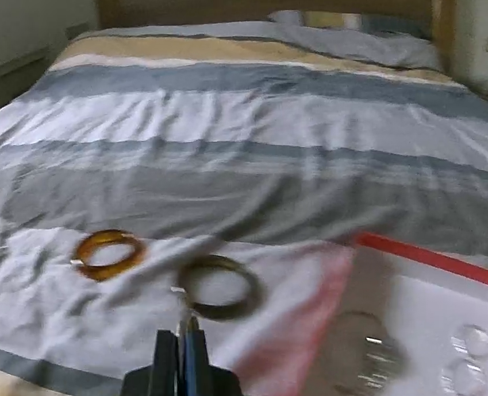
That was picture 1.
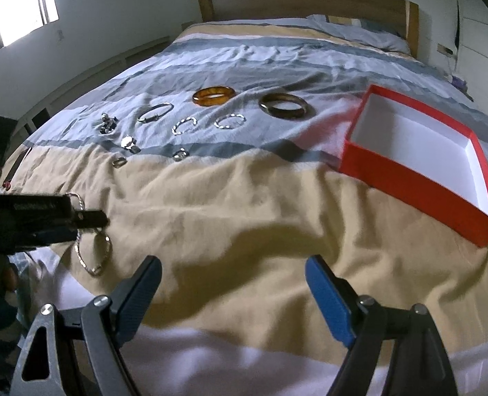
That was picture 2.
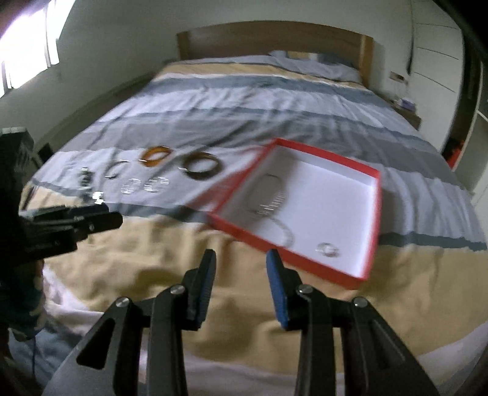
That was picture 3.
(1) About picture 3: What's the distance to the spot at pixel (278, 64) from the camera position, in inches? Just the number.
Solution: 43
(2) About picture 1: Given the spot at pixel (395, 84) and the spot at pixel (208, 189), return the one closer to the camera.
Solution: spot at pixel (208, 189)
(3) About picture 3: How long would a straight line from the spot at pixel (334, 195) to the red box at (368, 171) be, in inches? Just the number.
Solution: 3
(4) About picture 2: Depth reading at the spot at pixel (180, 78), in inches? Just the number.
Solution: 19
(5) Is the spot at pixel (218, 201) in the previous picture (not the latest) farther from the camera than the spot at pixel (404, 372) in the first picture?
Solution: No.
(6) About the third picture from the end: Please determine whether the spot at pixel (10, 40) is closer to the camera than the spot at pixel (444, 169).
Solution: No.
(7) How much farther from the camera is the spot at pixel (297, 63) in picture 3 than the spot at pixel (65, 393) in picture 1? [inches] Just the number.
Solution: 34
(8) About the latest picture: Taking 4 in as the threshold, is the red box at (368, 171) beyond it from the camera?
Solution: Yes.
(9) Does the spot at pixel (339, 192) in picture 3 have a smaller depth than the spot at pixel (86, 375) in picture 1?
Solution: No.
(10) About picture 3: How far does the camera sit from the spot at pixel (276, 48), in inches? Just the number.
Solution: 47
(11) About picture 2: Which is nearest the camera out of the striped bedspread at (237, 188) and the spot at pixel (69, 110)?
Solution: striped bedspread at (237, 188)
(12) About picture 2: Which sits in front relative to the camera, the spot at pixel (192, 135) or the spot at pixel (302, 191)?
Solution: spot at pixel (302, 191)
